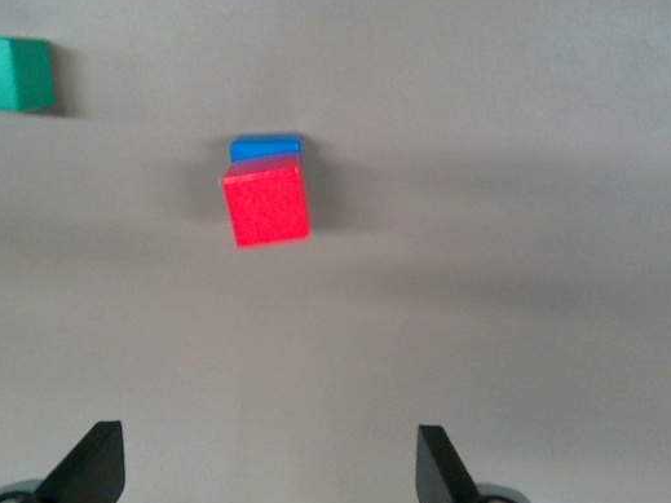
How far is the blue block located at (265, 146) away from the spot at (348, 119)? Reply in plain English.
roughly 3.1 inches
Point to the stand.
I can't answer that: there isn't a stand in the photo.
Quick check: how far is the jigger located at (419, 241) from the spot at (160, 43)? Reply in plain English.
This photo doesn't show any jigger.
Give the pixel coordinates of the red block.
(265, 204)
